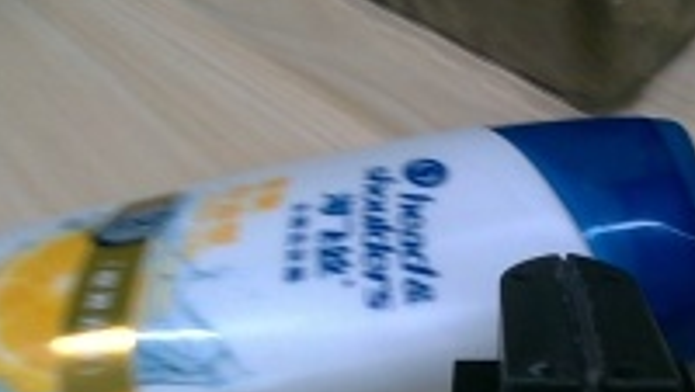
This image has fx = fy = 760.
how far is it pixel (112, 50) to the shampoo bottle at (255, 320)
149 mm
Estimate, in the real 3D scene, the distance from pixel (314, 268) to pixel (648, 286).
57 mm
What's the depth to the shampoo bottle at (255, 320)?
129 mm
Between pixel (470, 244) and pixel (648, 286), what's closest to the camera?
pixel (648, 286)
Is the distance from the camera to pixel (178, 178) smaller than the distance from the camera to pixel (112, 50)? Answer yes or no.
yes
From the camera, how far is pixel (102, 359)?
135 mm
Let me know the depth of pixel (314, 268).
129 mm
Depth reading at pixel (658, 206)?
111 mm
